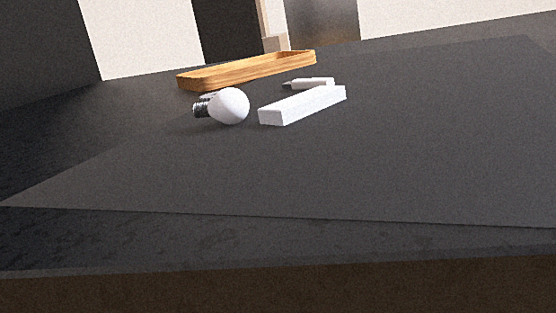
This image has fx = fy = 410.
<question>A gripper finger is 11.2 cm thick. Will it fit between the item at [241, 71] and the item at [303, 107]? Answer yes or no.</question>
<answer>yes</answer>
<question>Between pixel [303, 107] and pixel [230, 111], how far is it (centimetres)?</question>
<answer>roughly 5.2 cm</answer>
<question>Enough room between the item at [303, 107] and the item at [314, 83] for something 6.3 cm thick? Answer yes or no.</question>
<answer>no</answer>
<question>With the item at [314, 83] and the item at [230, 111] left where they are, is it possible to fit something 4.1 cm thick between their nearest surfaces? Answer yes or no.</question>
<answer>yes</answer>
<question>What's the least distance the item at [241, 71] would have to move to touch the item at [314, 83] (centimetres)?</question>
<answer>roughly 11.5 cm</answer>
